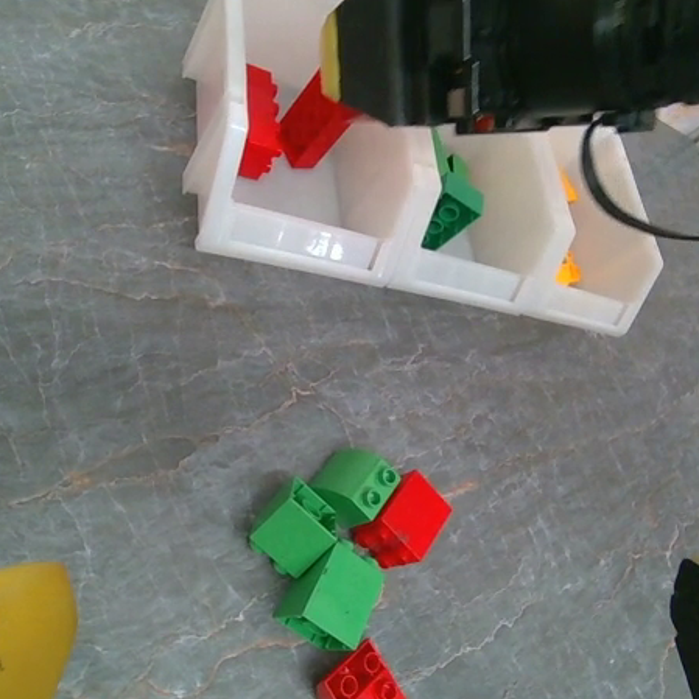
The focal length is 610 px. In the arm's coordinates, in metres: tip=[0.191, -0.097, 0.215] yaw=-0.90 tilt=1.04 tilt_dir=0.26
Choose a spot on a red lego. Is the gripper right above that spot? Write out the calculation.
Red lego: at (360, 696)
Spot straight below the gripper: (89, 636)
Error right in the picture ≈ 0.120 m
Error up in the picture ≈ -0.024 m
Picture right, in the arm's axes = (cos(yaw), sin(yaw)) = (cos(-0.90), sin(-0.90)) = (0.622, -0.783)
Picture up, in the arm's axes = (-sin(yaw), cos(yaw)) = (0.783, 0.622)
Move = error right × picture right + error up × picture up = 0.120 × (0.622, -0.783) + (-0.024) × (0.783, 0.622) = (0.056, -0.109) m
Goal = tip + move = (0.191, -0.097) + (0.056, -0.109) = (0.247, -0.206) m
Length of the move = √(0.056² + (-0.109)²) = 0.123 m
Lined up (within 0.02 m)? 0.123 ≥ 0.02, so no
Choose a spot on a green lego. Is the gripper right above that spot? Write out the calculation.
Green lego: at (326, 607)
Spot straight below the gripper: (89, 636)
Error right in the picture ≈ 0.095 m
Error up in the picture ≈ 0.013 m
Picture right, in the arm's axes = (cos(yaw), sin(yaw)) = (cos(-0.90), sin(-0.90)) = (0.622, -0.783)
Picture up, in the arm's axes = (-sin(yaw), cos(yaw)) = (0.783, 0.622)
Move = error right × picture right + error up × picture up = 0.095 × (0.622, -0.783) + 0.013 × (0.783, 0.622) = (0.069, -0.066) m
Goal = tip + move = (0.191, -0.097) + (0.069, -0.066) = (0.260, -0.163) m
Length of the move = √(0.069² + (-0.066)²) = 0.095 m
Lined up (within 0.02 m)? 0.095 ≥ 0.02, so no
